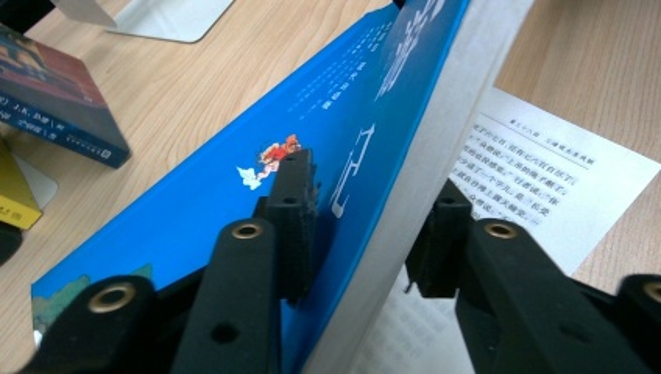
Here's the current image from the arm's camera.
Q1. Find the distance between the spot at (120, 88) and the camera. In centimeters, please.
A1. 28.7 cm

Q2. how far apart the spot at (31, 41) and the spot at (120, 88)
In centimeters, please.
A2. 9.0 cm

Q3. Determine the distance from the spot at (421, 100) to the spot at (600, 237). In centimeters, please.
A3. 13.1 cm

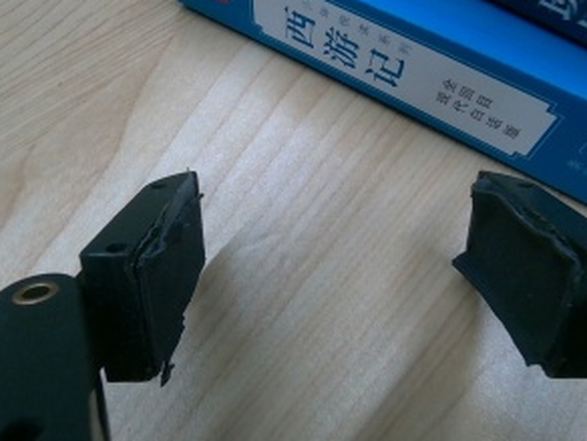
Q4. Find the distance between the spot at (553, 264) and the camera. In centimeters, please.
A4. 6.8 cm

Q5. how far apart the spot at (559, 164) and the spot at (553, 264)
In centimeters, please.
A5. 4.8 cm

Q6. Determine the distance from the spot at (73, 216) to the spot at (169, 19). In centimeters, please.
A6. 7.5 cm

